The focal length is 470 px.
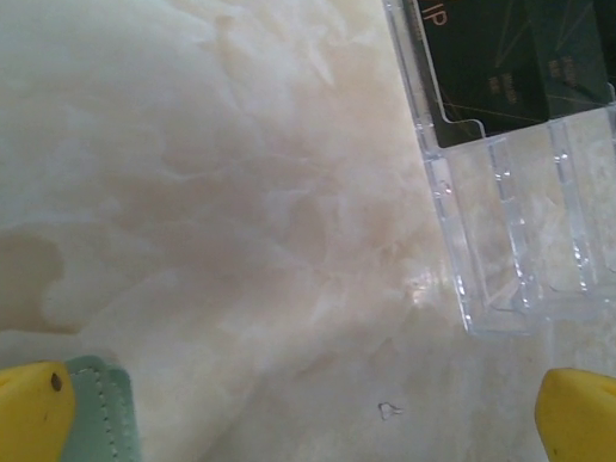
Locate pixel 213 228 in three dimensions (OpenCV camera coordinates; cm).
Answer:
(-3.1, -0.1, 15.2)

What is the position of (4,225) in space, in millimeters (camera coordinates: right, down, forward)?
(-73, -1, 112)

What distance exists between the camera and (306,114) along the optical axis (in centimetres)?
18.5

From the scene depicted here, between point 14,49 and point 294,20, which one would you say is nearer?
point 14,49

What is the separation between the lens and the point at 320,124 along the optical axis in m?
0.190

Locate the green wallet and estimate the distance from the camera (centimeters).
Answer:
(118, 441), 11.9 centimeters

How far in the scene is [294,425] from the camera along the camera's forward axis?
0.169 m

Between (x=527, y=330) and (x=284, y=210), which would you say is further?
(x=527, y=330)

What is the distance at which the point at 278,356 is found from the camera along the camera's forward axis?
16.6cm

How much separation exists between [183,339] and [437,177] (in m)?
0.160

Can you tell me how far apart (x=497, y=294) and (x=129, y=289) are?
8.79 inches

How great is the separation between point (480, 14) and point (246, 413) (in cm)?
20.3

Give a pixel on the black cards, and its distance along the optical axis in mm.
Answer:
(476, 47), 224 mm

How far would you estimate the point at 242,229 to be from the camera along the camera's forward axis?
16.0cm

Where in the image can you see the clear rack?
[524,273]

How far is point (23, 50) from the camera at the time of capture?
0.117 meters

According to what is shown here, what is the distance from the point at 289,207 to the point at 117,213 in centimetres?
6.4

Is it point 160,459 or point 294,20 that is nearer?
point 160,459

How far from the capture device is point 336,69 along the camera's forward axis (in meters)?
0.199

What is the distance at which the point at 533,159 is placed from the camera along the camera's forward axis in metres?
0.265
